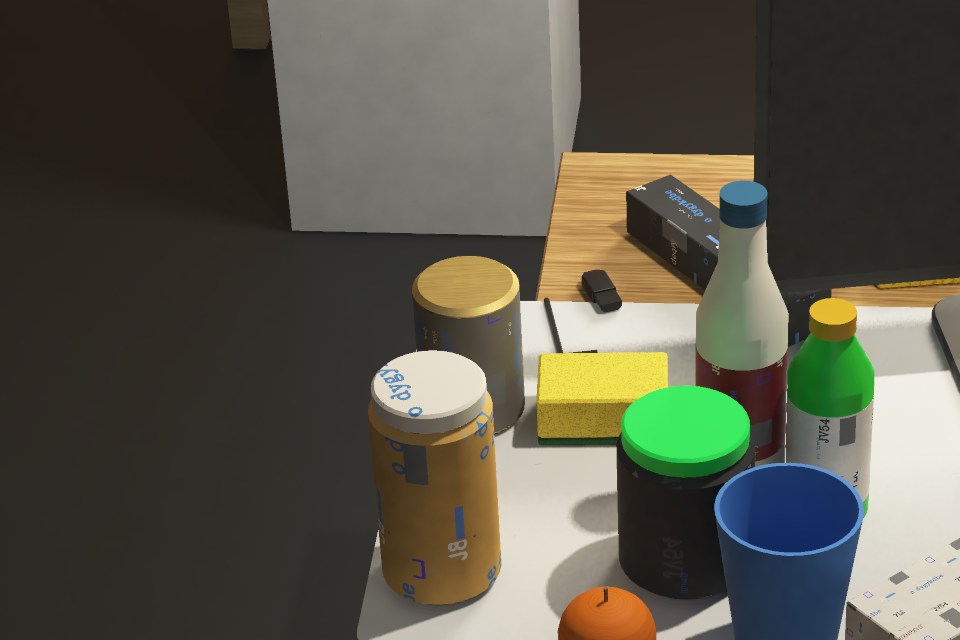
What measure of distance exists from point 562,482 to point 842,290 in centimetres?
31.1

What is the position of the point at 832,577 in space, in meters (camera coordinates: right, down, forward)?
(0.211, 0.154, 1.522)

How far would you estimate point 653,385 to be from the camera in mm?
1762

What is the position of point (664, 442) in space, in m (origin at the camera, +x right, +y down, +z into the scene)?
(0.115, 0.076, 1.584)

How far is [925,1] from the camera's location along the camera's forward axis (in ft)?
5.406

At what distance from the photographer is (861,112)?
1.691m

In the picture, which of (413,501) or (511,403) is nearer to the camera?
(413,501)

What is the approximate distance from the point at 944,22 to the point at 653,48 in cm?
198.5

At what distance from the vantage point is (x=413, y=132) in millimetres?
3164

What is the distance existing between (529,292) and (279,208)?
39.1cm

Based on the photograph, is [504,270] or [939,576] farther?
[504,270]

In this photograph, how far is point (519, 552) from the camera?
1681mm

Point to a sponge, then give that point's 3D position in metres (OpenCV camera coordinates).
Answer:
(592,394), at (0.078, 0.051, 1.756)

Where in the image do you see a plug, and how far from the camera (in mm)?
[601,290], 1914 mm

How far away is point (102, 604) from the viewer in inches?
105.60

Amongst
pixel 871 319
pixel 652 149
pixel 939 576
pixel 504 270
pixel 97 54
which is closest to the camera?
pixel 939 576

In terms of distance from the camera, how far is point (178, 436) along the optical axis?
2.921 m

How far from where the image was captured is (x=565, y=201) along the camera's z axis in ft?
6.706

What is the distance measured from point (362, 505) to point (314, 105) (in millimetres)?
597
